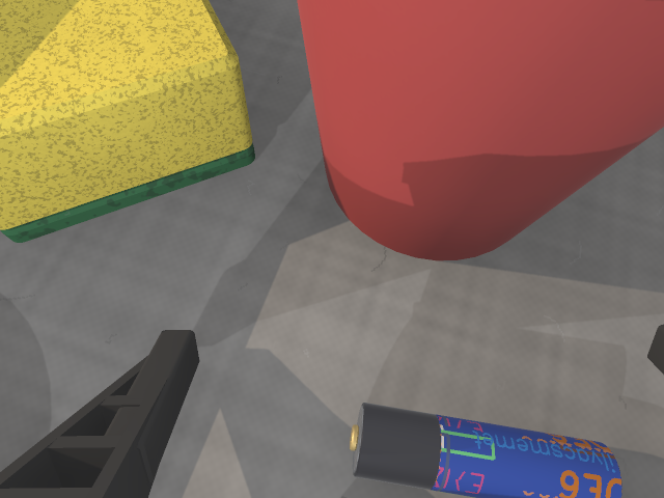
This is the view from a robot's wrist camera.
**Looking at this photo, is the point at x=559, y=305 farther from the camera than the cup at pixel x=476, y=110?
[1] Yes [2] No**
[1] Yes

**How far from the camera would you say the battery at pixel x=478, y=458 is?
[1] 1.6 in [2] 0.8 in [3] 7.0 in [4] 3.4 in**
[4] 3.4 in

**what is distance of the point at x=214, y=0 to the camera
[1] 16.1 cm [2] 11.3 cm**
[1] 16.1 cm

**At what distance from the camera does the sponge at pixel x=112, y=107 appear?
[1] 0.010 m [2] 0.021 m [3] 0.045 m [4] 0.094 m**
[4] 0.094 m

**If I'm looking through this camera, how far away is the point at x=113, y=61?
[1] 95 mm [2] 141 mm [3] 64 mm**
[1] 95 mm

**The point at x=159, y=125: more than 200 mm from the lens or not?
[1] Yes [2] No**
[2] No

